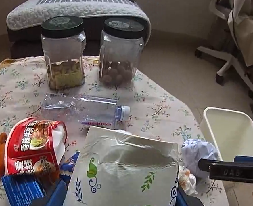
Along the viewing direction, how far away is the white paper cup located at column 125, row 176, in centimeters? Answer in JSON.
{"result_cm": 8.3}
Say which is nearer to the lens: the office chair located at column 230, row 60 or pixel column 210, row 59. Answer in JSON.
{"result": "office chair located at column 230, row 60"}
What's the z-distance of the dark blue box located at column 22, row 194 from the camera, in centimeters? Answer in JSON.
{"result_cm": 20.2}
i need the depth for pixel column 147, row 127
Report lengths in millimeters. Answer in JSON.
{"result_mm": 384}
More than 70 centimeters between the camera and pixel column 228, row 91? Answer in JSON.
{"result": true}
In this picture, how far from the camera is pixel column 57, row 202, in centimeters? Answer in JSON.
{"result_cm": 8.5}
